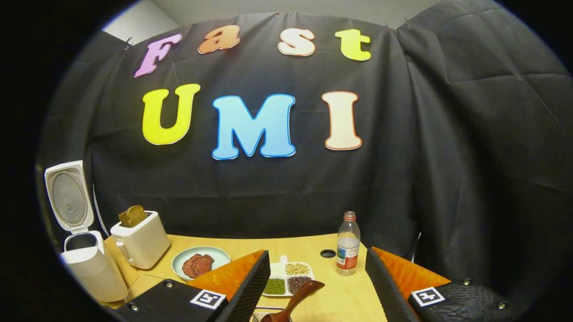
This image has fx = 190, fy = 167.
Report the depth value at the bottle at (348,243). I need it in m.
0.411m.

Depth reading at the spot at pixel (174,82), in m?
0.738m.

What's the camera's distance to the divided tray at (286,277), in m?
0.426m.

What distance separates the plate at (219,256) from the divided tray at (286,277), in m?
0.246m.

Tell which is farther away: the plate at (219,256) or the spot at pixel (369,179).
The spot at pixel (369,179).

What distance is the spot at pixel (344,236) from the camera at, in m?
0.419m.

